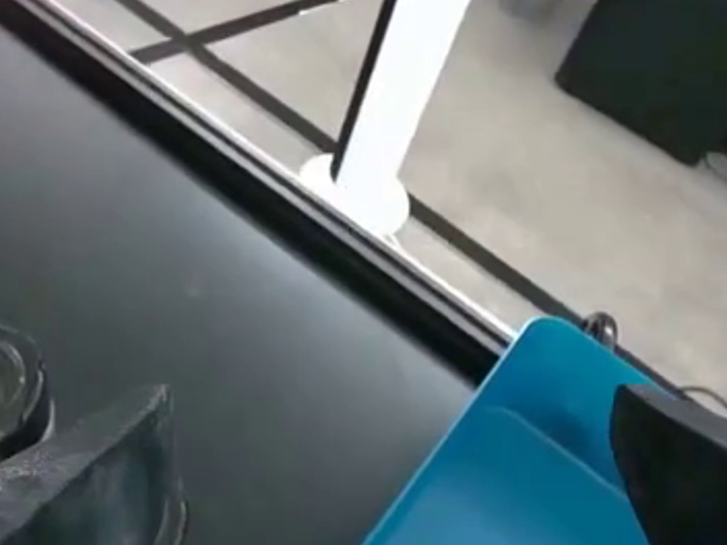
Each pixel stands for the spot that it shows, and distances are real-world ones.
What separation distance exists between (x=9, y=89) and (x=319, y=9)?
2140 millimetres

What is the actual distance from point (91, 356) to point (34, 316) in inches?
1.41

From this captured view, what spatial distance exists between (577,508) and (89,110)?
1.219 feet

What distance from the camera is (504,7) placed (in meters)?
2.896

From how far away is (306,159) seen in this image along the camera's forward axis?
1.814 meters

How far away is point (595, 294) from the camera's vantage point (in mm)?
1813

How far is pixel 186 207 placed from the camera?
0.398m

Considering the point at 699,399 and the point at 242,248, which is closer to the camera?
the point at 242,248

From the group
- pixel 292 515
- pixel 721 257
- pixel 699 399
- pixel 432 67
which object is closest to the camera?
pixel 292 515

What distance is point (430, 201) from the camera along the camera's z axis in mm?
1880

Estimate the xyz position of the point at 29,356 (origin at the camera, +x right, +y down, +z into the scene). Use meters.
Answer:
(-0.097, 0.024, 0.192)

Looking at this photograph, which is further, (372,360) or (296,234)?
(296,234)

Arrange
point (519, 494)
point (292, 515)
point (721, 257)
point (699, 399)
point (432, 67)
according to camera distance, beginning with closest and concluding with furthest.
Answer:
point (292, 515), point (519, 494), point (432, 67), point (699, 399), point (721, 257)

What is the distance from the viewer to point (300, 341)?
35.5 cm

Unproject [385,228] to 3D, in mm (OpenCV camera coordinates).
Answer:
(52, -109, 1689)

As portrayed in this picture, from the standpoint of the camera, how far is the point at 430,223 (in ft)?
5.937

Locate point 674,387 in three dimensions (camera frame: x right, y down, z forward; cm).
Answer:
(76.3, 28.3, 165.9)

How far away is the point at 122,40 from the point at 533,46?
5.215ft

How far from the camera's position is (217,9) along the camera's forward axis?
7.259 ft

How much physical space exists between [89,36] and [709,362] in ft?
5.705

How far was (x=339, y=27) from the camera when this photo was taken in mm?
2348

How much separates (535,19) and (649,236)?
1274mm
